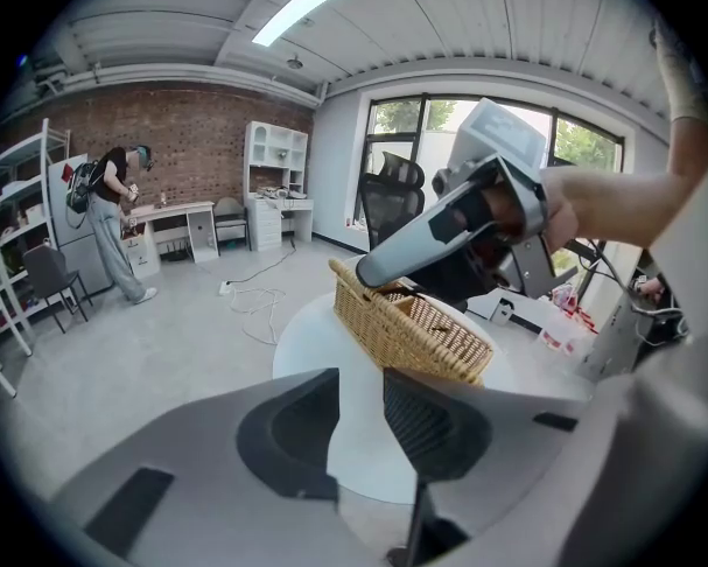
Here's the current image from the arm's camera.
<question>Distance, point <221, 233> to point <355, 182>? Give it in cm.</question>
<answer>236.3cm</answer>
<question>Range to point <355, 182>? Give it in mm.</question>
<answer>2707mm</answer>
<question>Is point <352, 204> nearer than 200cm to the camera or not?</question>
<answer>No</answer>
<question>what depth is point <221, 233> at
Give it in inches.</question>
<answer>94.0in</answer>
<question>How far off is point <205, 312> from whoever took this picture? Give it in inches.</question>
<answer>47.9in</answer>
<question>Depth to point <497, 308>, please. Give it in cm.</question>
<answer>152.2cm</answer>
